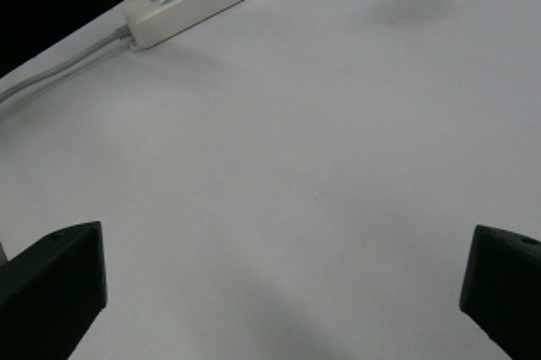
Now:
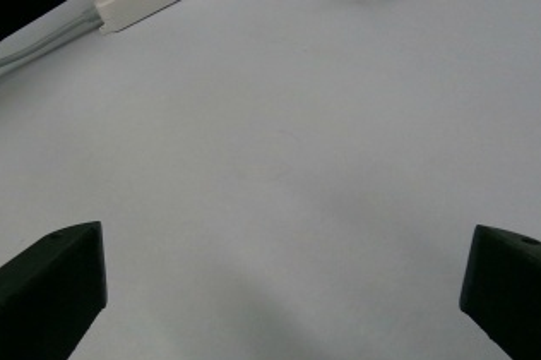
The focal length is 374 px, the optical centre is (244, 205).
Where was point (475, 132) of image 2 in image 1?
[511, 157]
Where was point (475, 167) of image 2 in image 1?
[513, 191]
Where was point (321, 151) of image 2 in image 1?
[355, 172]
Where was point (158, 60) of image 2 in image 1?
[189, 78]
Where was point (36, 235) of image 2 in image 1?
hidden
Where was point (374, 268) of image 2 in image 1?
[413, 290]
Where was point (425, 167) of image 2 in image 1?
[462, 190]
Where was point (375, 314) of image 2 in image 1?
[416, 336]
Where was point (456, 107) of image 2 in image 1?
[491, 130]
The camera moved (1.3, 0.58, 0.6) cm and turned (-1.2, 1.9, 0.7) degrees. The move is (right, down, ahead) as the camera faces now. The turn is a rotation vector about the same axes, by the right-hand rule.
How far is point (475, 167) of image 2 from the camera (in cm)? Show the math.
Match in image 1: (513, 191)
Lens distortion: small
Corrected for the turn = (513, 191) rotated by (1.2, -1.9, -0.7) degrees = (495, 180)
Disparity in x = 495 - 475 = 20 px
Pixels from centre = 495 - 244 = 251 px
Depth = (focal length * move right - pixels from centre * move ahead) / disparity = (374 * 1.3 - 251 * 0.6) / 20 = (486.2 - 150.6) / 20 = 335.6 / 20 = 16.8 cm
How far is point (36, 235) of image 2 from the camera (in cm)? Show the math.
Match in image 1: hidden, so can't triangulate
Depth by eye ~ 23.4 cm
